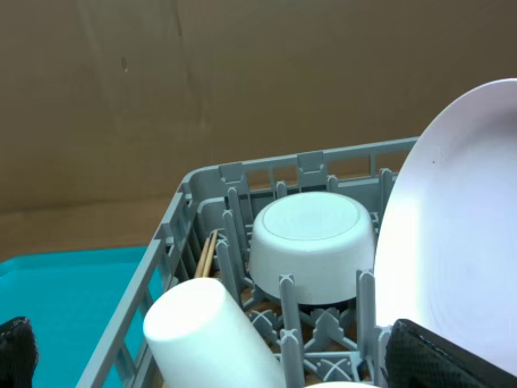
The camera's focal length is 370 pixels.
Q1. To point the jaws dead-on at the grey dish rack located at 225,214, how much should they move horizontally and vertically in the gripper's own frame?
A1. right: 1.4cm, then down: 9.8cm

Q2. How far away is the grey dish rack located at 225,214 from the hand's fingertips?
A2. 28.5cm

